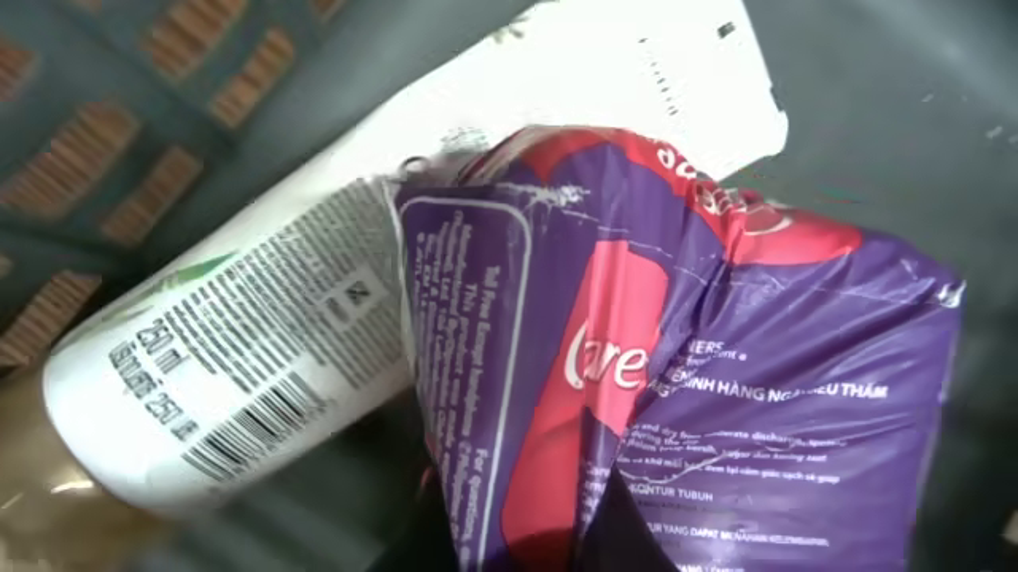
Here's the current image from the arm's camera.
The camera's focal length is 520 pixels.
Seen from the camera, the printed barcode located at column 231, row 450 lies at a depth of 10.5 cm.
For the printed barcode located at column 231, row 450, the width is 1.1 cm.
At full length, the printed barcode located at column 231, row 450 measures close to 2.7 cm.
